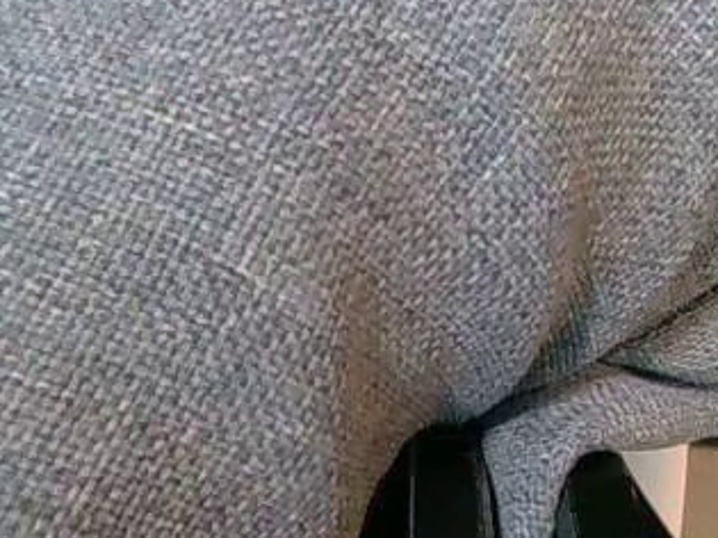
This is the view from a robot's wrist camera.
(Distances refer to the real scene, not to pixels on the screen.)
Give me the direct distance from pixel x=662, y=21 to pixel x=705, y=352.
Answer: 3.7 centimetres.
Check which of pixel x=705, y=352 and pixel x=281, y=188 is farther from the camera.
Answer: Pixel x=705, y=352.
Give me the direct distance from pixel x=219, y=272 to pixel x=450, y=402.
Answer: 2.9 centimetres.
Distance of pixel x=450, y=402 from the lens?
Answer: 8.1 centimetres.
